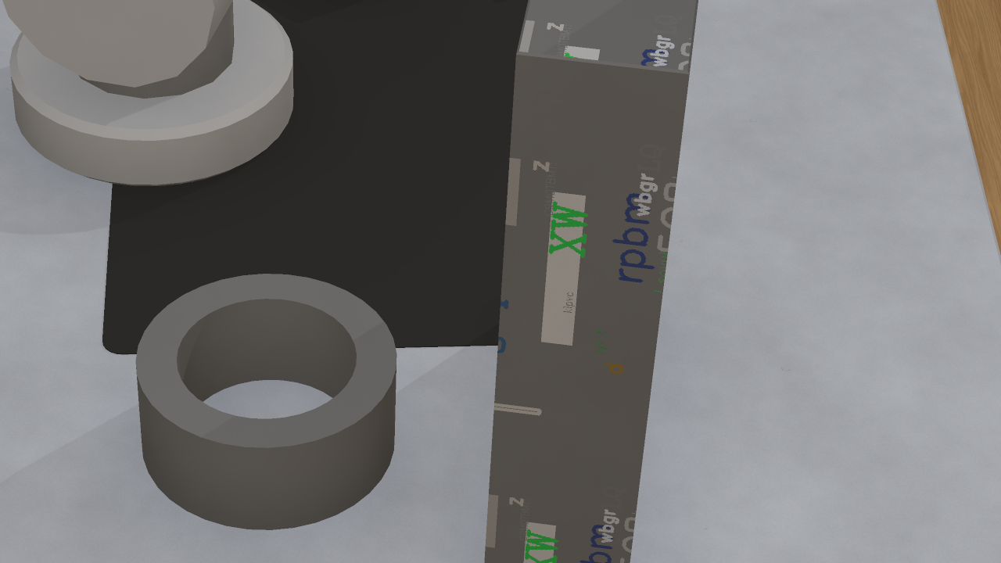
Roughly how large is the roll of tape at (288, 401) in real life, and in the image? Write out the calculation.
Actual span ≈ 10.7 cm
Opposite edges: (138, 401), (395, 401)
Apparent span = 395 - 138 = 257 px
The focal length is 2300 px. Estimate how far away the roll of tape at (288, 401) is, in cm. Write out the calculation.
Depth = focal length × actual span / apparent span = 2300 × 10.7 / 257 = 95.8 cm
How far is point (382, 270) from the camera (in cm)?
109.6
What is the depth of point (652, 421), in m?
1.025
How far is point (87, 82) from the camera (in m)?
1.141
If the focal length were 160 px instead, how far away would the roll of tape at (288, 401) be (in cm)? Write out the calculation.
Depth = focal length × actual span / apparent span = 160 × 10.7 / 257 = 6.7 cm
